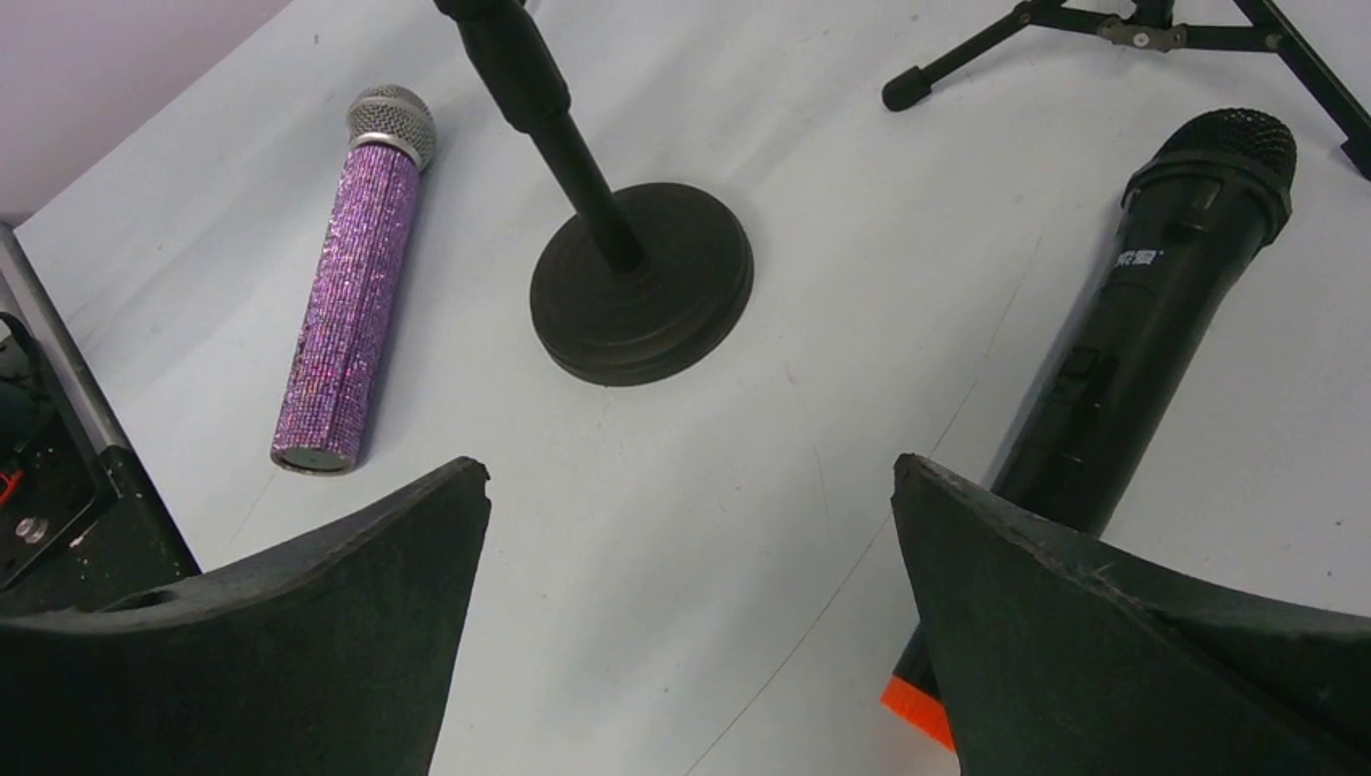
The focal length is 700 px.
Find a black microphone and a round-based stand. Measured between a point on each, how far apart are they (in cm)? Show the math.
Black microphone: pixel (1206, 201), depth ≈ 23.0 cm
Round-based stand: pixel (631, 324), depth ≈ 31.1 cm
Gap in the image plane ≈ 20.2 cm
Depth gap = 31.1 - 23.0 = 8.1 cm
Total distance = √(gap in the image plane² + depth gap²) = √(20.2² + 8.1²) = 21.8 cm
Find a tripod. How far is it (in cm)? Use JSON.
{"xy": [1155, 39], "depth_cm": 30.1}
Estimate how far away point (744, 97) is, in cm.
38.2
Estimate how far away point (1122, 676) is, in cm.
7.1
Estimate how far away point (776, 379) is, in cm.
29.5
